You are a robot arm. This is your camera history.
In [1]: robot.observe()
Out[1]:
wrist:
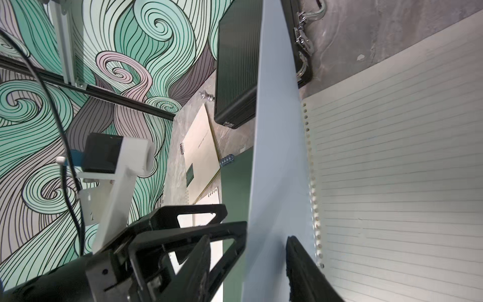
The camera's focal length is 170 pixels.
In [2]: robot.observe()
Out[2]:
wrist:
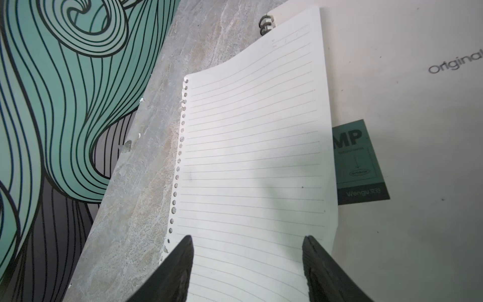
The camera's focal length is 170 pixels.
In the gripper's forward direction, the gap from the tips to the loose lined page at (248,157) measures 8.8 centimeters.
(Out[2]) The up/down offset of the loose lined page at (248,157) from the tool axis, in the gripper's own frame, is 0.4 centimeters up.
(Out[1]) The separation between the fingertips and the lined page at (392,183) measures 16.6 centimeters.
